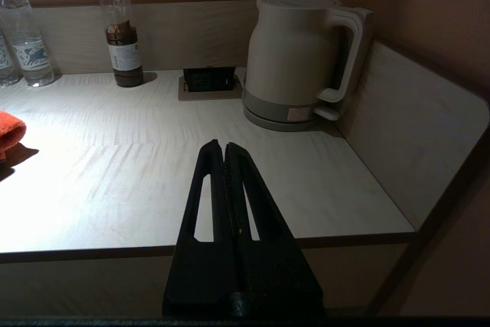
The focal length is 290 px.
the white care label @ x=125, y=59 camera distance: 24.3 inches.
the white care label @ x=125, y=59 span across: 2.4 inches.
